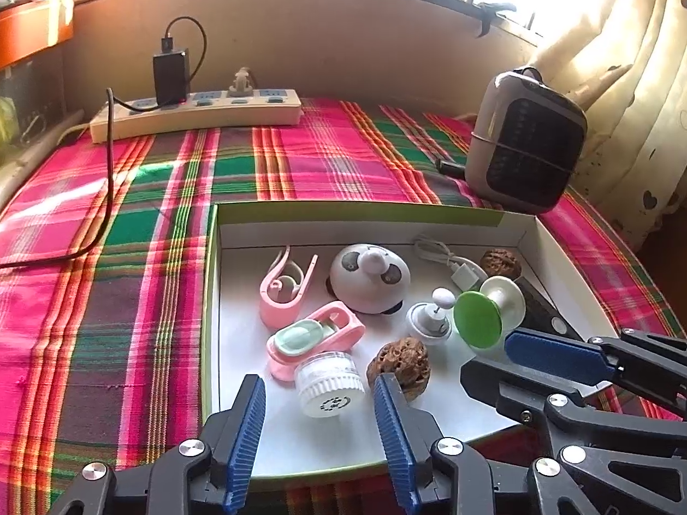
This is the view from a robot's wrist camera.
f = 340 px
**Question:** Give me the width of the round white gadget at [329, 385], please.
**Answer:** 2.6 centimeters

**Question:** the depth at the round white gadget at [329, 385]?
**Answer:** 12.6 centimeters

